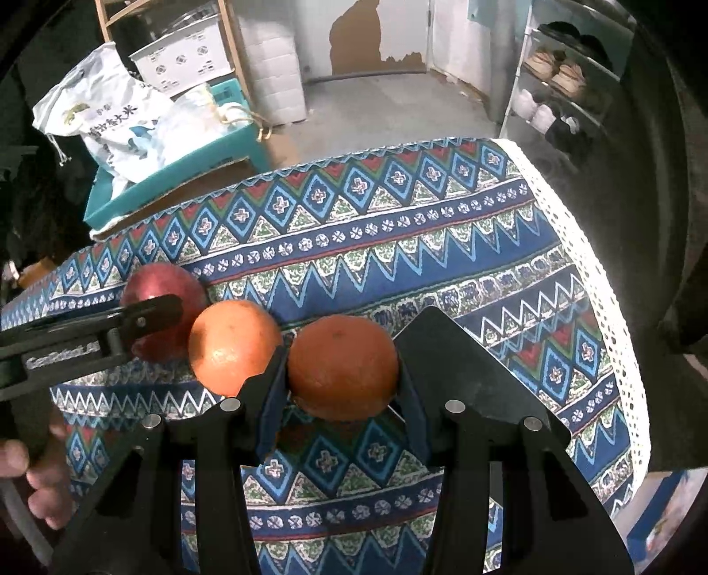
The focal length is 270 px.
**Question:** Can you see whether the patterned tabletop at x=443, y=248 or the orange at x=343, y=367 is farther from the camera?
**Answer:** The patterned tabletop

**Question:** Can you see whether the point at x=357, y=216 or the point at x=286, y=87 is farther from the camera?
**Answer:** The point at x=286, y=87

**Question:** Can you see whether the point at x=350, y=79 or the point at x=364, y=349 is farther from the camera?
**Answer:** The point at x=350, y=79

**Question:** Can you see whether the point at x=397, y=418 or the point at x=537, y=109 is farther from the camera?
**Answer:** The point at x=537, y=109

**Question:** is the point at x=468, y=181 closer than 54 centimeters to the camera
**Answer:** Yes

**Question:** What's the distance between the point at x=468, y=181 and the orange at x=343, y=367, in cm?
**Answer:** Around 22.1 centimeters

